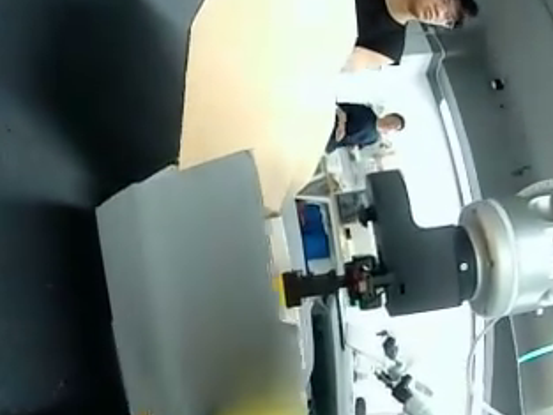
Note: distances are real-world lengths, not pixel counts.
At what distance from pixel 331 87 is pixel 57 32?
20.3 cm

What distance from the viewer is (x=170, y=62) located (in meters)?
0.258

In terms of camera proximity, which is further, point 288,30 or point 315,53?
point 315,53

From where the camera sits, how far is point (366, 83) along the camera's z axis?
4979 mm

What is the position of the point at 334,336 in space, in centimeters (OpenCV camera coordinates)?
(22.5, 45.3, 129.1)

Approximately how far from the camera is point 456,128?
4.493m

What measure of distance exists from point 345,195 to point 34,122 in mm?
4451

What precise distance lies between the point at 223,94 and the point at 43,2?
9.5 cm

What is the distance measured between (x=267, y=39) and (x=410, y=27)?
533.8 centimetres

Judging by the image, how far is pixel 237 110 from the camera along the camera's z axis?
0.524ft

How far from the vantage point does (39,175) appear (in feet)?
0.365

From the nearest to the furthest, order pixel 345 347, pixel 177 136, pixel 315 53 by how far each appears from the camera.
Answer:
pixel 315 53, pixel 177 136, pixel 345 347

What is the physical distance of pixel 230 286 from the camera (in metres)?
0.111

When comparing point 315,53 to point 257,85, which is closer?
point 257,85

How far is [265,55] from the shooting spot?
6.28 inches

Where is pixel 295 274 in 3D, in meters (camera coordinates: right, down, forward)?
(0.017, 0.055, 0.307)

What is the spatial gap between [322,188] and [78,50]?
4485 millimetres

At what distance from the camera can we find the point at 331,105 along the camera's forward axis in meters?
0.309

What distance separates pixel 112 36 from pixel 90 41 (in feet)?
0.087

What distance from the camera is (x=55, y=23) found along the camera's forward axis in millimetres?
134

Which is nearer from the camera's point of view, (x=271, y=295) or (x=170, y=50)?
(x=271, y=295)

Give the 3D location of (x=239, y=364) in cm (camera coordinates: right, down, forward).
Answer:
(-1.0, 4.8, 10.7)

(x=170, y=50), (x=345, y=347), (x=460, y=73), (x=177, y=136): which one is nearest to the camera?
(x=177, y=136)
